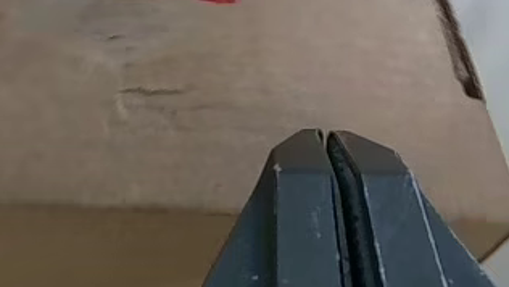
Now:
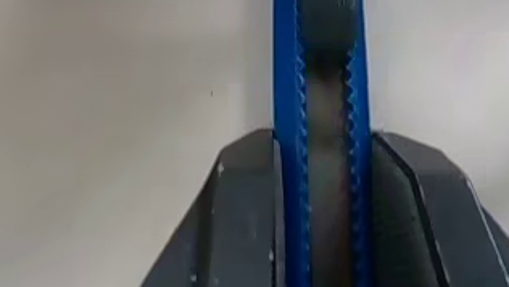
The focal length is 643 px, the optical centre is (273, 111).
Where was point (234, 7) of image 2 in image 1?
hidden
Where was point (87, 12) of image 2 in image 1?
hidden
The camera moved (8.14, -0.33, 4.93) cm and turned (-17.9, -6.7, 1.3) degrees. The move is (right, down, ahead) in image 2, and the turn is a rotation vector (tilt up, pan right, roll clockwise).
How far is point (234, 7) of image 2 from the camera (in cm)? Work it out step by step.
Same point in image 1: hidden, so can't triangulate
Depth ~ 12.0 cm
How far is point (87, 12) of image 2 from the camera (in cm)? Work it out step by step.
Same point in image 1: hidden, so can't triangulate
Depth ~ 11.9 cm
